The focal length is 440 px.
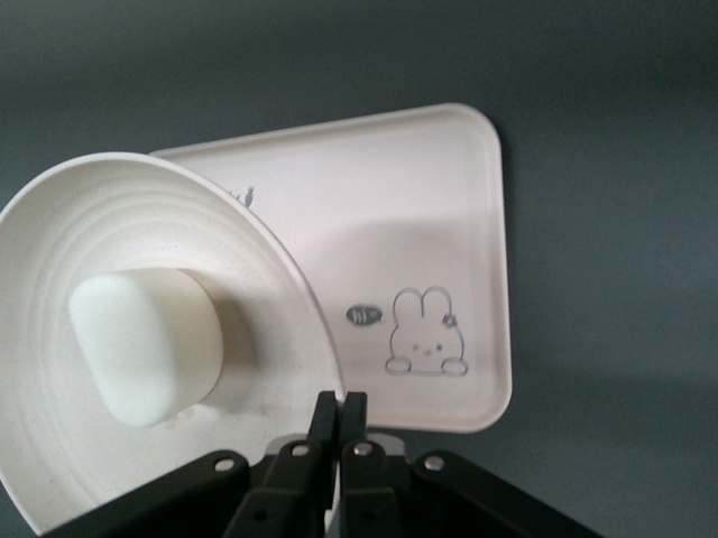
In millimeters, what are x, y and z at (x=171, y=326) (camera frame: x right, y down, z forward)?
(-69, 20, 156)

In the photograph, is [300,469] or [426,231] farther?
[426,231]

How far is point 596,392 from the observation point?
27.4cm

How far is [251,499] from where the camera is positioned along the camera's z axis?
0.093 meters

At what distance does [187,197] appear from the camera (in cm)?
16.7

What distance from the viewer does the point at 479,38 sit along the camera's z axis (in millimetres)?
277

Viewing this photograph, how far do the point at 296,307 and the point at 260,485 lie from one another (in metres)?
0.068

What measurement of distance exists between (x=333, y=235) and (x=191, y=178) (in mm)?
167

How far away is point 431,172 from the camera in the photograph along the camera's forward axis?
0.290m

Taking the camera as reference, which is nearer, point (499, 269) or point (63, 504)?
point (63, 504)

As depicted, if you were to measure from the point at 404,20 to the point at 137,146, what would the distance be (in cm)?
24.0

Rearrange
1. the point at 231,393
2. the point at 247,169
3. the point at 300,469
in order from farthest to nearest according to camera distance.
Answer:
the point at 247,169 > the point at 231,393 > the point at 300,469

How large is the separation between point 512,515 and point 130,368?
132 millimetres

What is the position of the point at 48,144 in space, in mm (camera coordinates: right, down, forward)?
(-289, -117, 397)

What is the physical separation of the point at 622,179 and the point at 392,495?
24.7 centimetres

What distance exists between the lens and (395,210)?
11.82 inches

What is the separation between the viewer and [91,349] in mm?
155

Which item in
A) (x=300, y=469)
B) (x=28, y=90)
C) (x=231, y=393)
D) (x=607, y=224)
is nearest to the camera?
(x=300, y=469)

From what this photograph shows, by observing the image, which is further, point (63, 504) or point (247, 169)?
point (247, 169)

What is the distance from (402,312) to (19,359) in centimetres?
21.5

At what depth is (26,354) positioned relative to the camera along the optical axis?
20.1 centimetres

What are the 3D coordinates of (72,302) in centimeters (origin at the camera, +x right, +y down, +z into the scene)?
(-10.3, 1.1, 15.3)

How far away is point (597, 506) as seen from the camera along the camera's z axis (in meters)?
0.279
